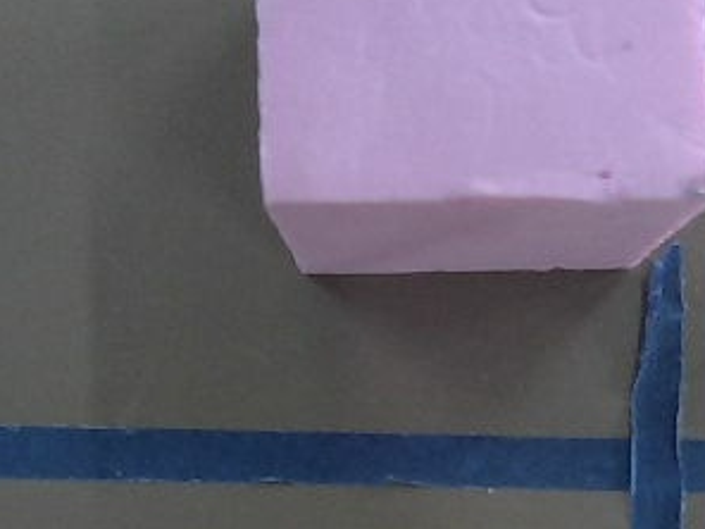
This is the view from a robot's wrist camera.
need distance point (660, 279) to point (579, 177)
I need it in meters.
=> Approx. 0.064 metres
What's the distance to point (672, 527) from the camera position, in meters?
=> Approx. 0.198 metres
How far does point (660, 279) lie from the point of view of this shot, in meters?
=> Approx. 0.206 metres
What's the 3D distance point (346, 263) to point (458, 77), in meters?
=> Approx. 0.054 metres
point (579, 177) or point (610, 465) nearer to camera
=> Point (579, 177)
From this vantage point, how far off is point (346, 263), in meters?
=> Approx. 0.198 metres
distance from point (610, 465) to point (94, 411), in meters?
=> Approx. 0.096 metres
camera to point (94, 411) longer than camera to point (458, 77)?
=> Yes
